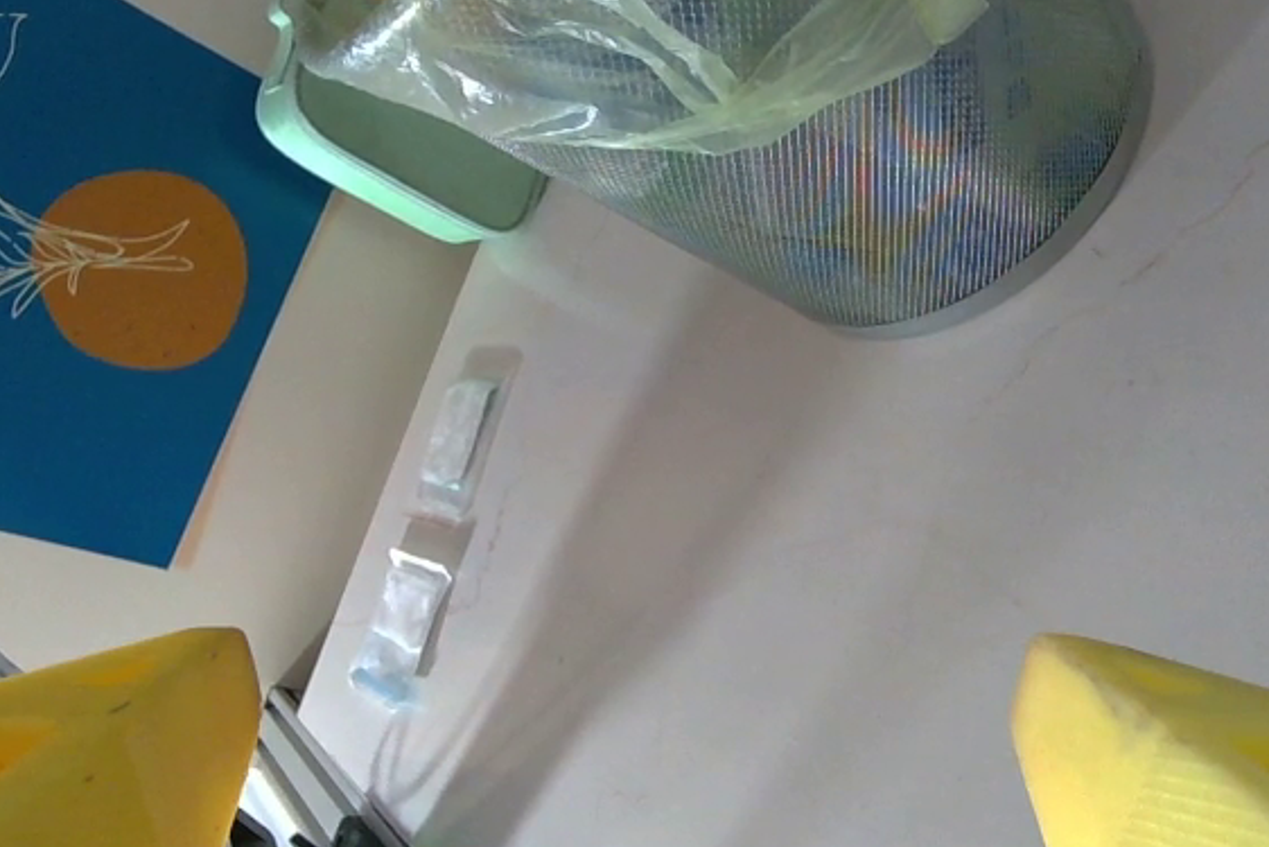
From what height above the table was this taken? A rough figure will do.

roughly 34 centimeters

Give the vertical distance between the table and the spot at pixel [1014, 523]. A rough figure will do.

roughly 0 centimeters

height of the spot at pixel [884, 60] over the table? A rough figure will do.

roughly 16 centimeters

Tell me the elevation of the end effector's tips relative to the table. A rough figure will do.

roughly 27 centimeters

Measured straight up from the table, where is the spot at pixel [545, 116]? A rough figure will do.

roughly 23 centimeters

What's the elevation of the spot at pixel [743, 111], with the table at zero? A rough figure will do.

roughly 18 centimeters

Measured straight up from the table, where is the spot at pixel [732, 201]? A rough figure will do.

roughly 14 centimeters

